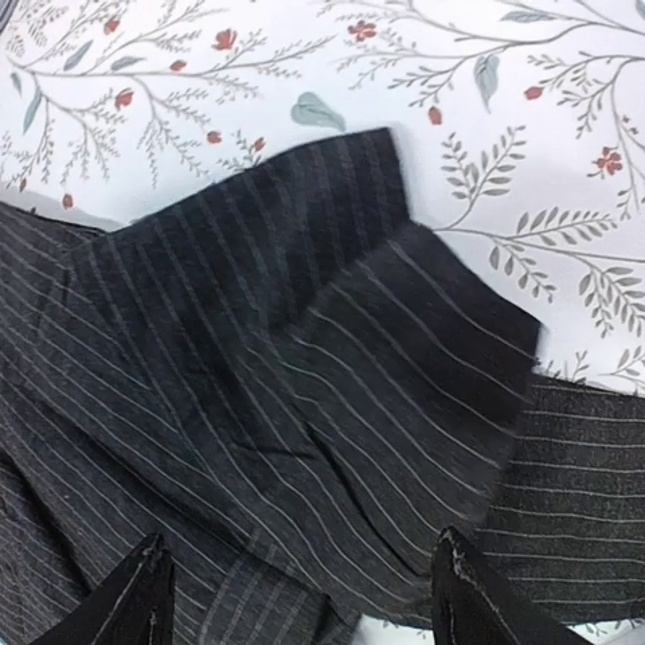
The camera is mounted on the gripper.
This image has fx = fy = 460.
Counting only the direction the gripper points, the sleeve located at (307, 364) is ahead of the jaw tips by 4.2 in.
